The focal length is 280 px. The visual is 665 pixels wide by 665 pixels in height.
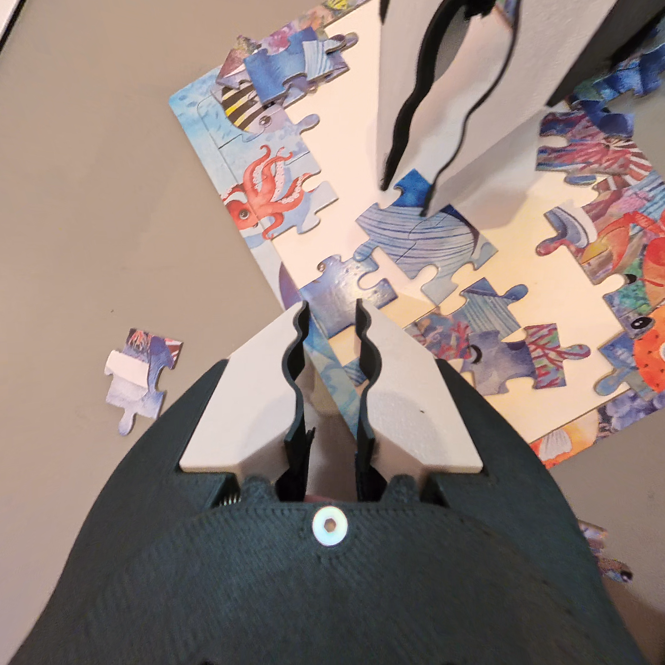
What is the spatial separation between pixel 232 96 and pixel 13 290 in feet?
0.611

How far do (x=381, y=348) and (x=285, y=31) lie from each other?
218mm

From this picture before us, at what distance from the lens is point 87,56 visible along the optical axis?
0.613 ft

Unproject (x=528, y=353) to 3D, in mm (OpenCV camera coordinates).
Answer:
(106, 11, 151)

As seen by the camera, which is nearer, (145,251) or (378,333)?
(378,333)

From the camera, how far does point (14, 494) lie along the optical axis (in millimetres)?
167

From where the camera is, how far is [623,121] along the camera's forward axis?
0.512 feet

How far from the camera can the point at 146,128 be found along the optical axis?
0.590 feet

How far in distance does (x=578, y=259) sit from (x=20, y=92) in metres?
0.369

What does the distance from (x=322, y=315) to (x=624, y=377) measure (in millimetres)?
163

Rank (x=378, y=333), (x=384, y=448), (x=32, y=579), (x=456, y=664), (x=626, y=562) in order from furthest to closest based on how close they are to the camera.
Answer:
(x=32, y=579) → (x=626, y=562) → (x=378, y=333) → (x=384, y=448) → (x=456, y=664)

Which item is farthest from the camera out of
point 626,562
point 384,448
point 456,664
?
point 626,562

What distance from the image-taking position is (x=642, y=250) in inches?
5.94

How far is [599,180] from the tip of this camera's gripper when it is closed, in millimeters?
164

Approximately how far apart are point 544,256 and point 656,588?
0.174 m

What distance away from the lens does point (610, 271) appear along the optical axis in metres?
0.152

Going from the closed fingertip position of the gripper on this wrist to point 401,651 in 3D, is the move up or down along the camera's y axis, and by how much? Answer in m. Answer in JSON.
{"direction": "down", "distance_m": 0.058}

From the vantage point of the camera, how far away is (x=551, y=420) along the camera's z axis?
0.148m

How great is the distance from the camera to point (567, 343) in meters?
0.151

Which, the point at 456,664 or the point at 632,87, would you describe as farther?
the point at 632,87

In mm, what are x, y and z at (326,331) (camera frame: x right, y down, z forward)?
(-3, -1, 161)

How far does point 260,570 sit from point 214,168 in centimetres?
20.1

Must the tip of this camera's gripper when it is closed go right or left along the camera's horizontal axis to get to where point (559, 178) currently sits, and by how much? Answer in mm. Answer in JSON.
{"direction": "right", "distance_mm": 128}

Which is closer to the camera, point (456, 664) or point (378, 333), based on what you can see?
point (456, 664)

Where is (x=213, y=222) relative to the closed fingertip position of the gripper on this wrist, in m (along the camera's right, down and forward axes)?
(-0.073, -0.052, 0.020)

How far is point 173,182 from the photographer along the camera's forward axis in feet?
0.576

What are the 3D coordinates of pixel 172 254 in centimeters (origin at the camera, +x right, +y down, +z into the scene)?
(-9.9, -4.8, 17.2)
